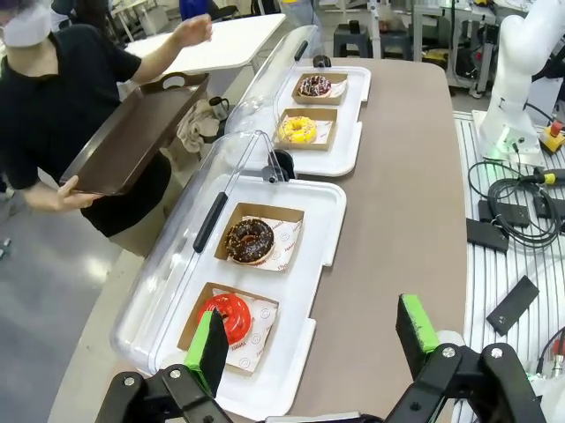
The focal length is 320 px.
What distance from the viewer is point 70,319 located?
1552 millimetres

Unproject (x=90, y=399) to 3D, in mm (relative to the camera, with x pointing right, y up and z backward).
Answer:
(-973, -940, -1233)

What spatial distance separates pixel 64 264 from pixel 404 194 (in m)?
2.14

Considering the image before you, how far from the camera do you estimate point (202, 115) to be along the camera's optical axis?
1.69 meters

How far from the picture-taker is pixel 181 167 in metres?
2.04

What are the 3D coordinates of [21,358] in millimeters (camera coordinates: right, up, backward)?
(-1697, -933, -1435)

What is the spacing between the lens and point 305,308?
0.51 meters

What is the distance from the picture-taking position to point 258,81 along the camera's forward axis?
0.65m

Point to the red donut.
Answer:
(228, 315)

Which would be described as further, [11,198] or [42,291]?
[11,198]

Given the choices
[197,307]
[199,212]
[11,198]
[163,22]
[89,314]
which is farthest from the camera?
[163,22]

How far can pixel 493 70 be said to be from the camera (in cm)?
189.9

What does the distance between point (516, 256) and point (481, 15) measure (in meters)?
1.85

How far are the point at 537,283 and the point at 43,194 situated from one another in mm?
1211

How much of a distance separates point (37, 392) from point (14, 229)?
5.318ft

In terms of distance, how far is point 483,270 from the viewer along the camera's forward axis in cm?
62.7

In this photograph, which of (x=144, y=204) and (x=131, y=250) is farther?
(x=131, y=250)

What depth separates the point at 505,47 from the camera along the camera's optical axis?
1.965ft
